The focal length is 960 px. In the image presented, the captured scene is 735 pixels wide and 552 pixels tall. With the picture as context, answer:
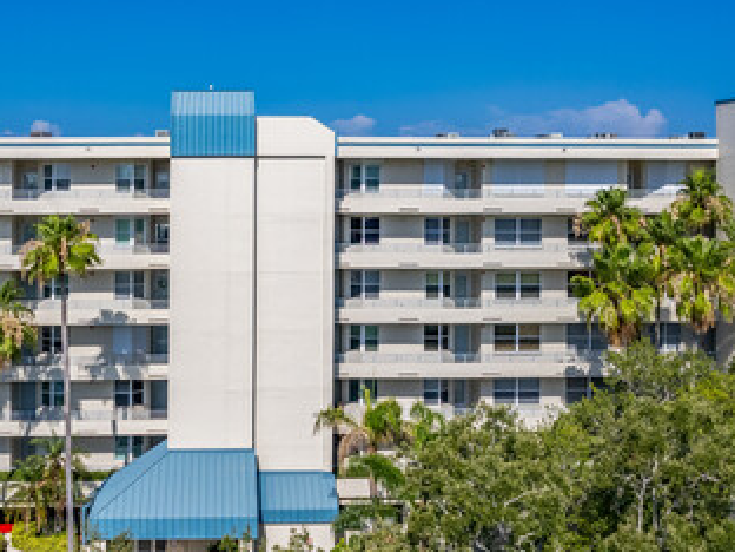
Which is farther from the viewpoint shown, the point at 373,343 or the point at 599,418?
the point at 373,343

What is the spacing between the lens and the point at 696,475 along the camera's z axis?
2148 centimetres

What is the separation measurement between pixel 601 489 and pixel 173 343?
943 inches

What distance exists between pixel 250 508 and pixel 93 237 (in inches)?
527

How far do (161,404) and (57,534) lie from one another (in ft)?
26.1

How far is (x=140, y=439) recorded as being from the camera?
44490 mm

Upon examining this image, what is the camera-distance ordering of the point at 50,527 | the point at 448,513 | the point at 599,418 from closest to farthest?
the point at 448,513, the point at 599,418, the point at 50,527

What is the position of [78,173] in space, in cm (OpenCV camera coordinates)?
(-1371, -489, 4496)

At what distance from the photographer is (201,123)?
42831 mm

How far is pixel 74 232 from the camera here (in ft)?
130

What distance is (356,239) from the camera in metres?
47.1

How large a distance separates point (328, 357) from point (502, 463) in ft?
71.6

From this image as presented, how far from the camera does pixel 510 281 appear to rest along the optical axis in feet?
159

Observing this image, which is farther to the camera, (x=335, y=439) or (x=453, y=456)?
(x=335, y=439)

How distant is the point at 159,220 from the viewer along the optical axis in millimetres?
45259

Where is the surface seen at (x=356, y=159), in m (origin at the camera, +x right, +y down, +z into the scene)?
(-0.58, -5.52, 46.69)

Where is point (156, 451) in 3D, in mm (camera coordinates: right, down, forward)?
(-9437, 7863, 42027)

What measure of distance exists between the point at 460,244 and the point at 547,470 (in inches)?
1023

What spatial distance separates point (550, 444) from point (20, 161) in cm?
3035

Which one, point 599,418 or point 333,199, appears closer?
point 599,418

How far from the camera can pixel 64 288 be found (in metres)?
39.8

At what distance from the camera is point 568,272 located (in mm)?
48683

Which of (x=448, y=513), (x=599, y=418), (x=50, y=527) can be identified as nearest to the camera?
(x=448, y=513)
